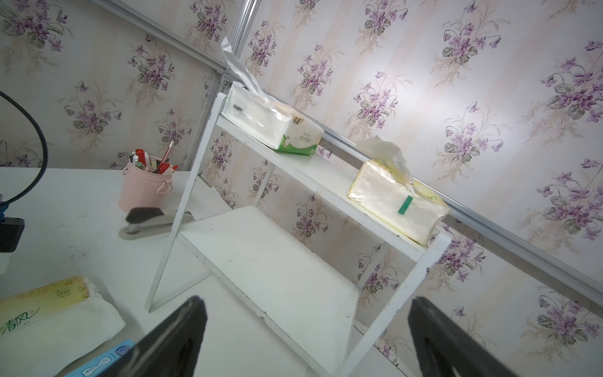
To guard the yellow tissue pack at x=403, y=202 against a sideways collision with the blue pack at x=103, y=362, on which side of the yellow tissue pack at x=403, y=202 should a bumper go, left or right?
left

To nest the blue pack at x=103, y=362 onto the yellow tissue pack at x=403, y=202, which horizontal direction must the blue pack at x=103, y=362 move as the camera sees it: right or left?
right

